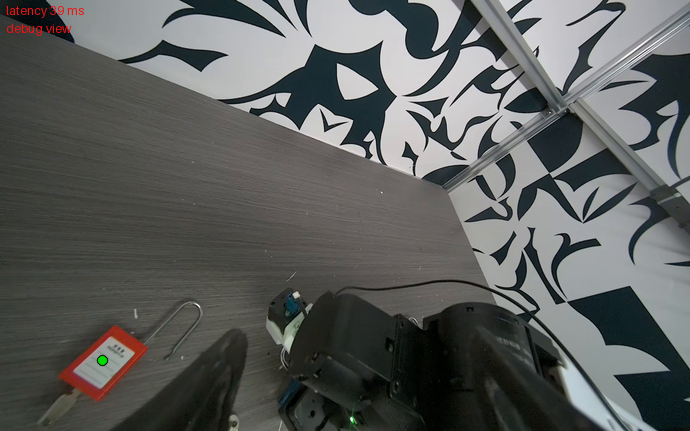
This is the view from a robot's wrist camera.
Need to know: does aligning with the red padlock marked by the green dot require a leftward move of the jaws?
yep
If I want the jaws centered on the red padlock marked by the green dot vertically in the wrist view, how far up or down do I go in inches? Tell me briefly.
5.1 in down in the wrist view.
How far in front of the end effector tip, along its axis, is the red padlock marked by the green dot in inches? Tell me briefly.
About 3.1 in along the axis.
